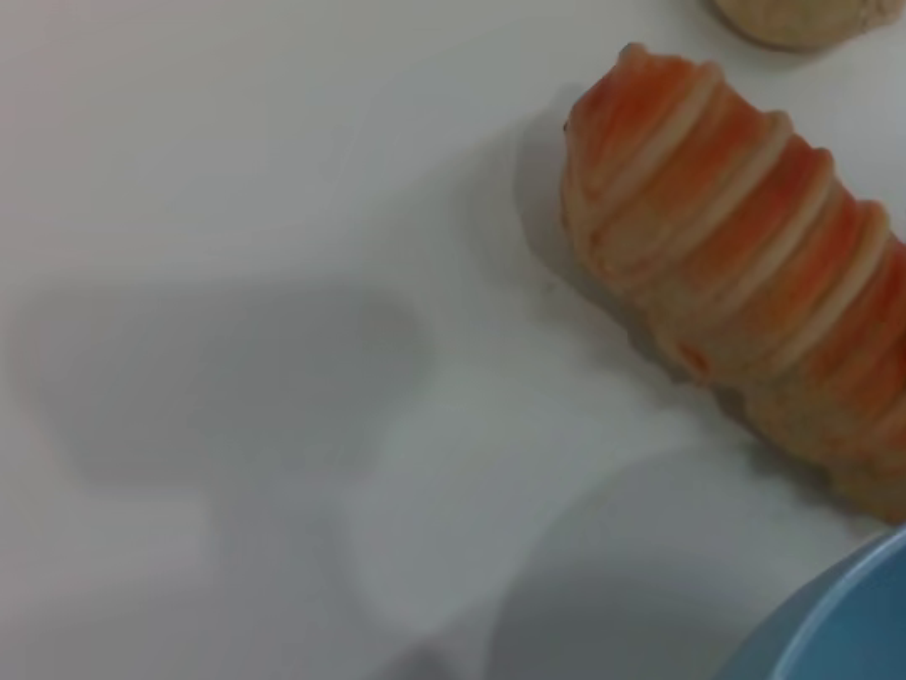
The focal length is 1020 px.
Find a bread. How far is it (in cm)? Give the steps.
Position in the image: (772, 282)
Edges: (697, 378), (852, 197)
Apparent size = sqrt((852 - 697)^2 + (378 - 197)^2) = 238 px
True size: about 5.5 cm
Depth = focal length * true size / apparent size = 1020 * 5.5 / 238 = 23.6 cm
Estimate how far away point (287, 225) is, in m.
0.276
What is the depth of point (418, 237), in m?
0.280
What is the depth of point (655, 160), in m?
0.231
